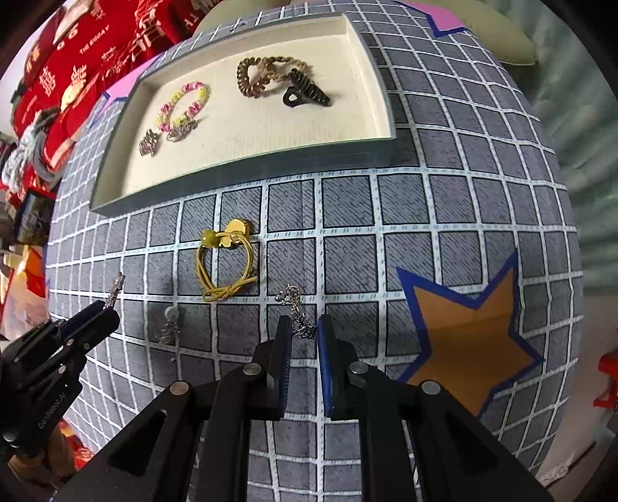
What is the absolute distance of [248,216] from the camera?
16.5 centimetres

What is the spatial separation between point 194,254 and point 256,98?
5.90 inches

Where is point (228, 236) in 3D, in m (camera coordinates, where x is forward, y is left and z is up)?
(0.157, 0.051, 0.019)

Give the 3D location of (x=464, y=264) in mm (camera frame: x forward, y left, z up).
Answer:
(133, -108, 0)

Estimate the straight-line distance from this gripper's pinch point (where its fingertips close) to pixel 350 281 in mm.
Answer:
42

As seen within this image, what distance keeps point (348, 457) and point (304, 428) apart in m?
0.04

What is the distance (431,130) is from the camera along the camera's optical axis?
14.7 centimetres

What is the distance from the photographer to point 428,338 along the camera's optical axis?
13.2 cm

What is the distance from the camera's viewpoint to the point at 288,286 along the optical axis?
0.15 m

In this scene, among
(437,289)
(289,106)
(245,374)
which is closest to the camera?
(245,374)

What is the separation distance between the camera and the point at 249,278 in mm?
150

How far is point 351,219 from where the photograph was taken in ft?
0.50

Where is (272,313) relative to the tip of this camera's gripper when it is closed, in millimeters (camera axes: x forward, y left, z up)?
(24, 21, 4)

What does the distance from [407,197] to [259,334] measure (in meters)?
0.14

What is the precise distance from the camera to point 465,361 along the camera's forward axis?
0.407 ft

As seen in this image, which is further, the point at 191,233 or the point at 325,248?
the point at 191,233

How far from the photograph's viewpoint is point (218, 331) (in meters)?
0.16

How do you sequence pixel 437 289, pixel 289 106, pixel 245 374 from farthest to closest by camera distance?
pixel 289 106 > pixel 437 289 > pixel 245 374

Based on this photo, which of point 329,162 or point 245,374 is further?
point 329,162

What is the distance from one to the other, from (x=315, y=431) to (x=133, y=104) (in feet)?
1.34

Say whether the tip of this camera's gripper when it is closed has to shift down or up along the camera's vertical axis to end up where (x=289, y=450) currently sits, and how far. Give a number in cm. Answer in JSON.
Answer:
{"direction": "down", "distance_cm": 10.4}

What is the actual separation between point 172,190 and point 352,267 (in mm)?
150

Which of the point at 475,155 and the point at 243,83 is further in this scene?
the point at 243,83

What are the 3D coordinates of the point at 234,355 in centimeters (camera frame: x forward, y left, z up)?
(15.5, 4.8, -6.5)

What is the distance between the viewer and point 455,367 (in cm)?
12.5

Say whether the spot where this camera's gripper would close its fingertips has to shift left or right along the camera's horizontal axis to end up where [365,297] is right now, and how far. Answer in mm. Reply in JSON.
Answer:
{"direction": "right", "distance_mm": 38}

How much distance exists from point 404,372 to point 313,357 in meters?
0.06
